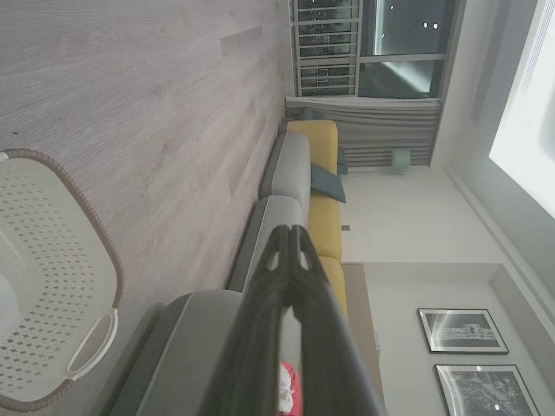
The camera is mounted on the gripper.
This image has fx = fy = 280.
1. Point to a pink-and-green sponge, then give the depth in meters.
This image doesn't seem to have a pink-and-green sponge in it.
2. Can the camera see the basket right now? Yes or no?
Yes.
